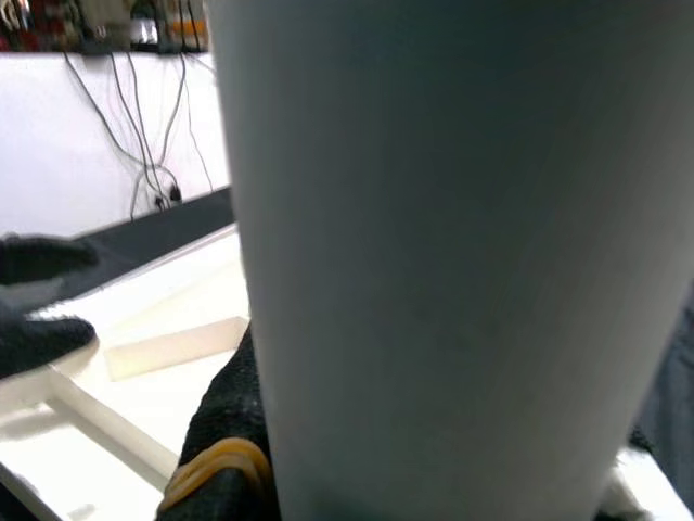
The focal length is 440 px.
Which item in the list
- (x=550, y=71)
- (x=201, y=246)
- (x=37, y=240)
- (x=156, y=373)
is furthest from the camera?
(x=201, y=246)

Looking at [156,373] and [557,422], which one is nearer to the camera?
[557,422]

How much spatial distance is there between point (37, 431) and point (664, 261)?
316mm

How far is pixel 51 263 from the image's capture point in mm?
234

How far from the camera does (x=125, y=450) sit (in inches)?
10.00

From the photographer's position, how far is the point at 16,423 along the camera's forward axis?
254 mm

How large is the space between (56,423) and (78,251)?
107mm

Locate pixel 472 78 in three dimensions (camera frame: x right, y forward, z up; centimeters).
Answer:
(1.1, 3.8, 1.5)

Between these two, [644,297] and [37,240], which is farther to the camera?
[37,240]

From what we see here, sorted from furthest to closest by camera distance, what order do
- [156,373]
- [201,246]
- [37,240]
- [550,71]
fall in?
1. [201,246]
2. [156,373]
3. [37,240]
4. [550,71]

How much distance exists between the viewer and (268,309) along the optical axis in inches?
2.22

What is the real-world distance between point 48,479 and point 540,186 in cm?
28.5

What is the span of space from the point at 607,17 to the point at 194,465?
0.239 ft

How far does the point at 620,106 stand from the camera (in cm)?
3.9

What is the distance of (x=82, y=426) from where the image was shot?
10.46 inches

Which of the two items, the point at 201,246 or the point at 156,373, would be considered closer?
the point at 156,373

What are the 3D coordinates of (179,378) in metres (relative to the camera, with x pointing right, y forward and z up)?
(-0.128, 0.323, -0.091)

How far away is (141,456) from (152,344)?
9.4 centimetres

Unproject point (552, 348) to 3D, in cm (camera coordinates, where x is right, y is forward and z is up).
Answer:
(2.2, 4.7, -1.0)

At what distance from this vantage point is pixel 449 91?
3.9 cm

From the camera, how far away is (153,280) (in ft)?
1.253

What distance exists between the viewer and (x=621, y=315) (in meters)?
0.048
